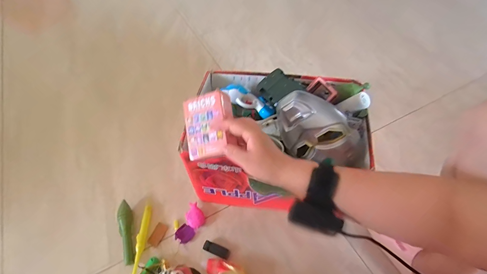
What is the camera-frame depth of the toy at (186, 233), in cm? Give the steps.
Opposite edges: (192, 228), (179, 243)
Physical size parallel to the image plane ≈ 5.2 cm
Apparent size = √((192 - 179)² + (243 - 228)²) = 20 px
Focal length ≈ 270 px
Distance from the camera = focal length × physical size / apparent size = 270 × 5.2 / 20 = 70.2 cm
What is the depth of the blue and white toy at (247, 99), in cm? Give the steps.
Opposite edges: (226, 86), (269, 117)
Physical size parallel to the image plane ≈ 13.2 cm
Apparent size = √((269 - 226)² + (117 - 86)²) = 53 px
Distance from the camera = focal length × physical size / apparent size = 270 × 13.2 / 53 = 67.2 cm
